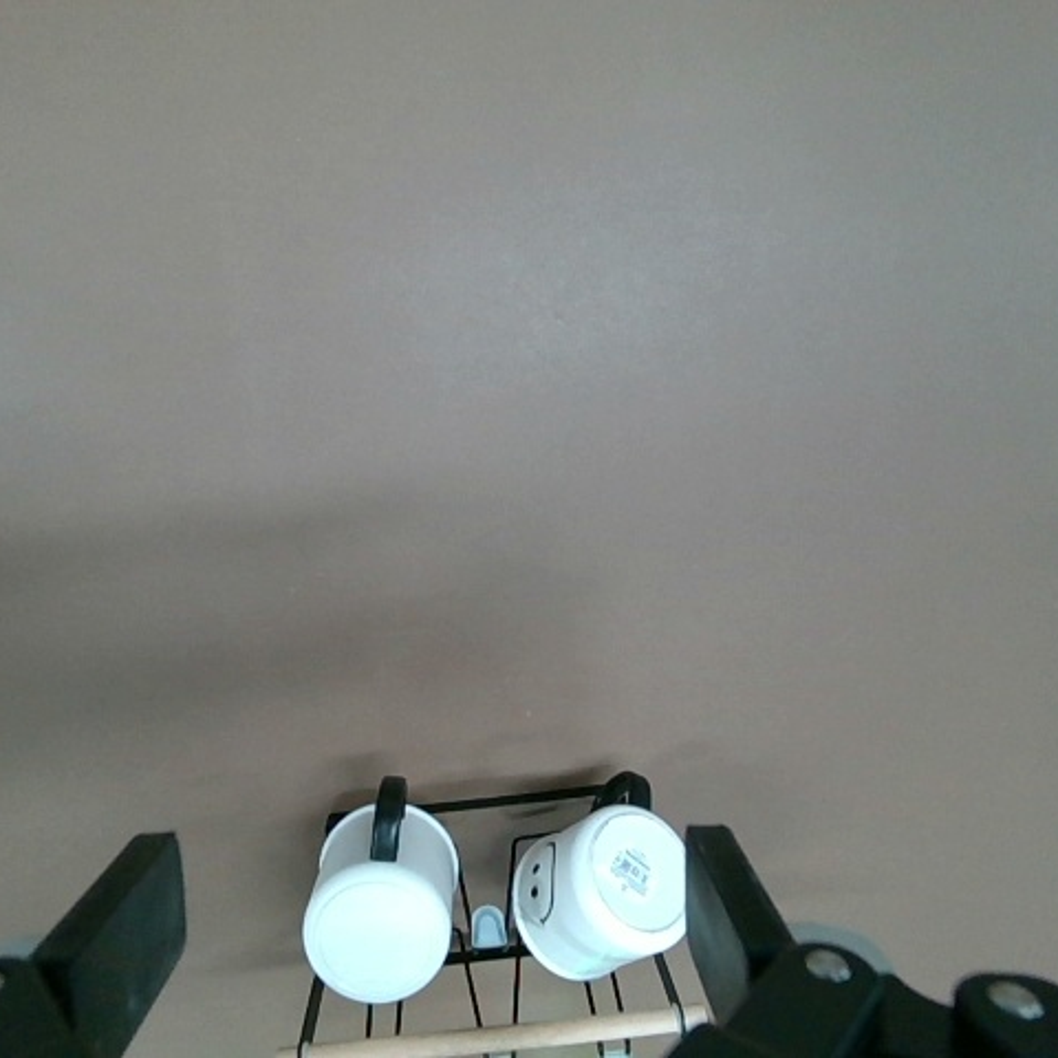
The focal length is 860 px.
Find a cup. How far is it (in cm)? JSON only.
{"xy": [378, 926], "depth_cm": 47.9}
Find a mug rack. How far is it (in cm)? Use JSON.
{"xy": [616, 1026], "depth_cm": 48.5}
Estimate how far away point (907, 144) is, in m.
0.573
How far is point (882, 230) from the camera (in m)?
0.582
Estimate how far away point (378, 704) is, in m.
0.621
